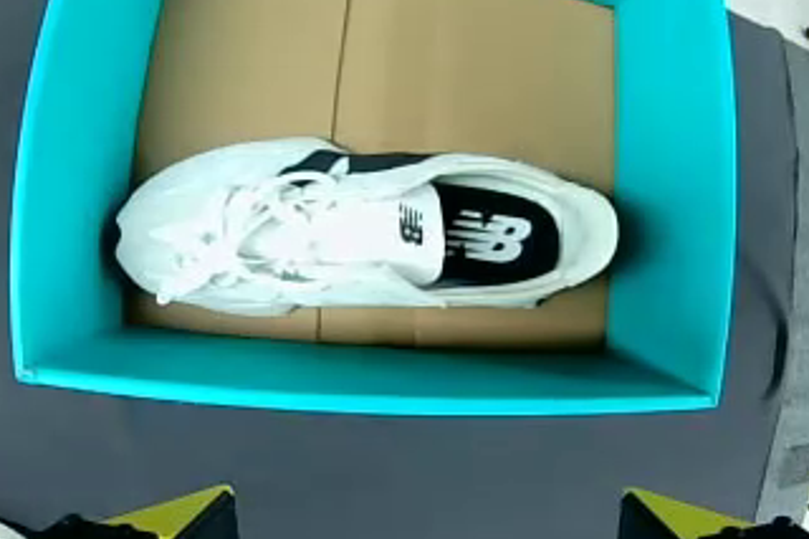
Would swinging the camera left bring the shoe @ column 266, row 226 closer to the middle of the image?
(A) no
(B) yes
B
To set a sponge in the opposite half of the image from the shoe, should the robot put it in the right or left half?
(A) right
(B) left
A
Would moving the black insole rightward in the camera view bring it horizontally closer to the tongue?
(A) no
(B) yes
A
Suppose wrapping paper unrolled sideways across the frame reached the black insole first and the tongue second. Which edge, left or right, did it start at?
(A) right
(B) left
A
